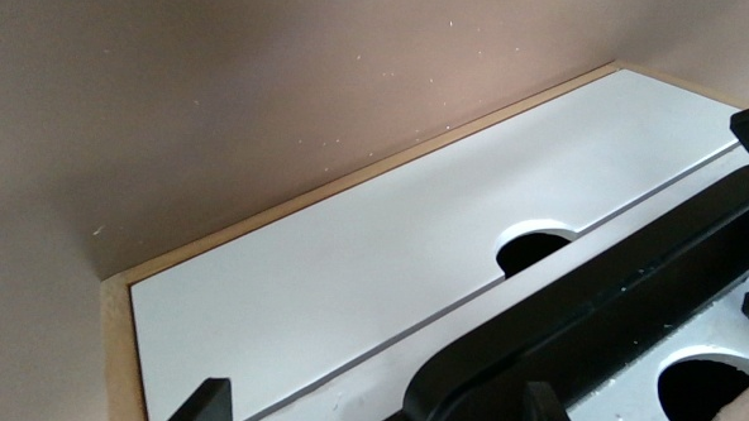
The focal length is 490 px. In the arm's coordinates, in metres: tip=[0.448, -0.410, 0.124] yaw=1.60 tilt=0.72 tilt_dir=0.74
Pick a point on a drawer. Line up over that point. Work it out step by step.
Drawer: at (380, 277)
Going straight down, the gripper lands at: (378, 390)
Gap right in the picture ≈ 0.031 m
Gap up in the picture ≈ -0.009 m, ignoring height (the point only appears above the landing spot because of the viewpoint)
Picture right, in the arm's axes = (cos(yaw), sin(yaw)) = (cos(1.60), sin(1.60)) = (-0.029, 1.000)
Picture up, in the arm's axes = (-sin(yaw), cos(yaw)) = (-1.000, -0.029)
Move = gap right × picture right + gap up × picture up = 0.031 × (-0.029, 1.000) + (-0.009) × (-1.000, -0.029) = (0.008, 0.031) m
Goal = tip + move = (0.448, -0.410) + (0.008, 0.031) = (0.456, -0.379) m
Length of the move = √(0.008² + 0.031²) = 0.032 m
Already lined up (within 0.02 m)? 0.032 ≥ 0.02, so no
